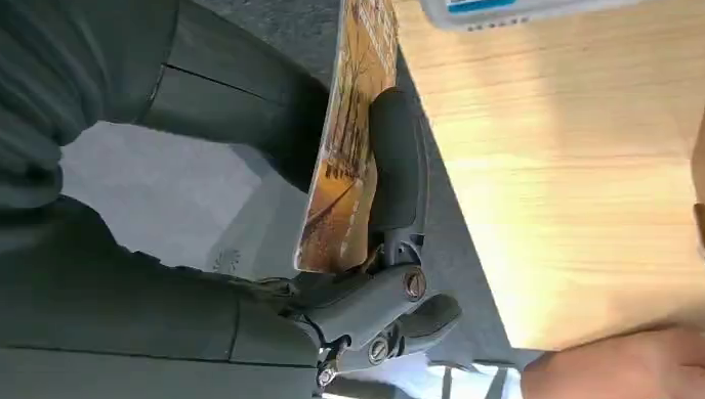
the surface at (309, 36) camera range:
116.4cm
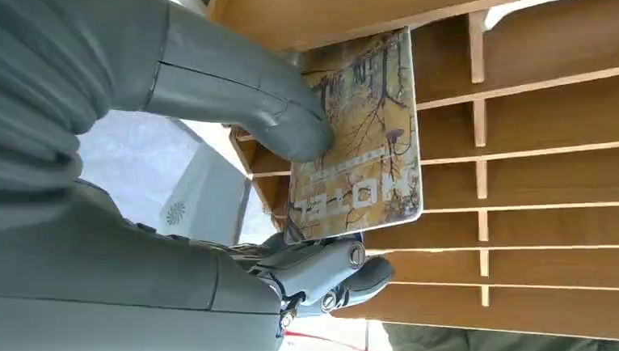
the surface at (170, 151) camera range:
207.4cm
